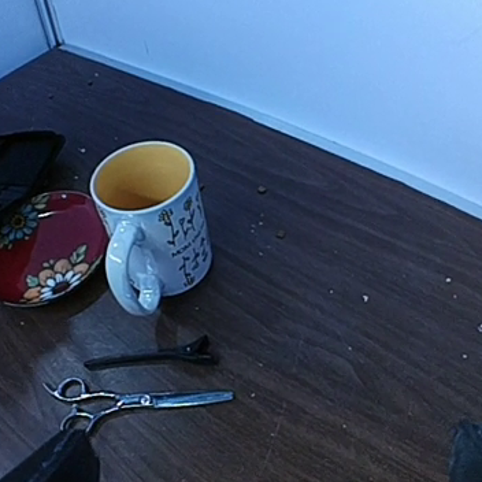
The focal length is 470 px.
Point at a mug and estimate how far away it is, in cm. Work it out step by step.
Position in the image: (144, 185)
Opposite edges: (136, 144), (165, 295)
Apparent size = sqrt((165 - 136)**2 + (295 - 144)**2) = 154 px
Actual size ~ 13.6 cm
Depth = focal length * actual size / apparent size = 470 * 13.6 / 154 = 41.5 cm
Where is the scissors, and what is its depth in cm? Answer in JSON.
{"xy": [74, 392], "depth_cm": 35.8}
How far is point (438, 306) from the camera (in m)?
0.41
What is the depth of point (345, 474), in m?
0.31
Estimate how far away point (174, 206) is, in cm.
35.0
